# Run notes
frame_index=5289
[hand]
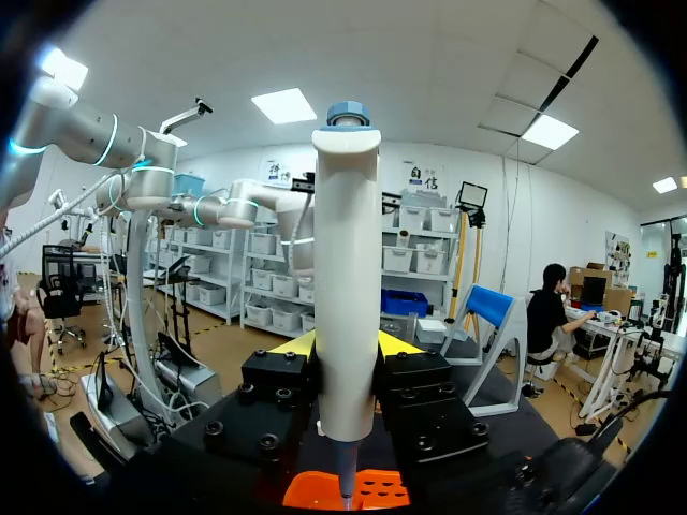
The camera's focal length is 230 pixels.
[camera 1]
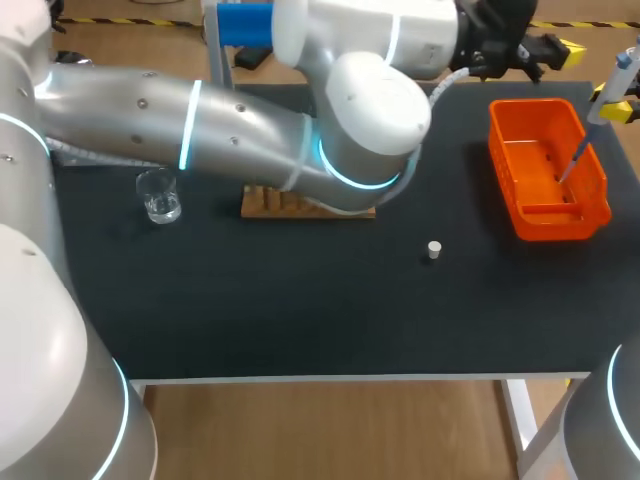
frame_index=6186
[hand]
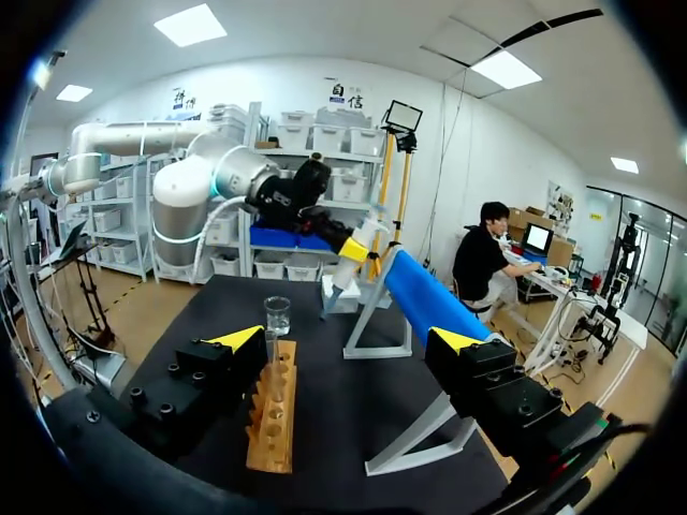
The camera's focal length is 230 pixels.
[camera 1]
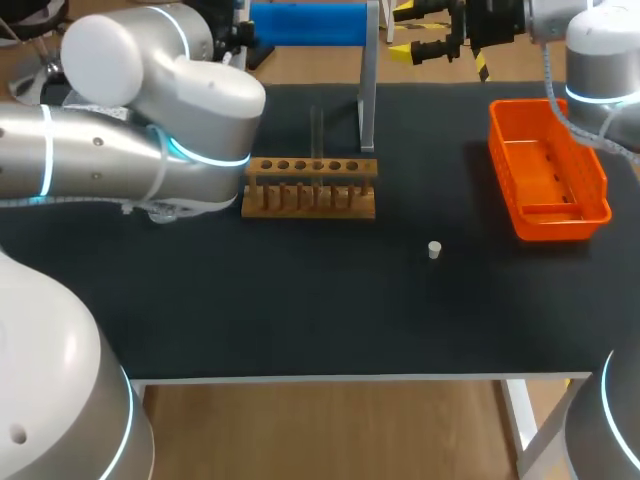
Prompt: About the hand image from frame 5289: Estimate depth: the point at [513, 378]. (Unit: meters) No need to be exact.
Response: In camera coordinates, the point at [513, 378] has a depth of 1.5 m.

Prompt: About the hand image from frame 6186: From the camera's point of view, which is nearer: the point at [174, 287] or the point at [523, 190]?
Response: Between the point at [174, 287] and the point at [523, 190], the one more in the foreground is the point at [174, 287].

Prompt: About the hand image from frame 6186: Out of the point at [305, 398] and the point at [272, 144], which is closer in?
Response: Measured from the camera, the closer of the point at [305, 398] and the point at [272, 144] is the point at [305, 398].

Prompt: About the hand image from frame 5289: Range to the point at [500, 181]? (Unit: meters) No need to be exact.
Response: The point at [500, 181] appears at a camera distance of 2.4 m.

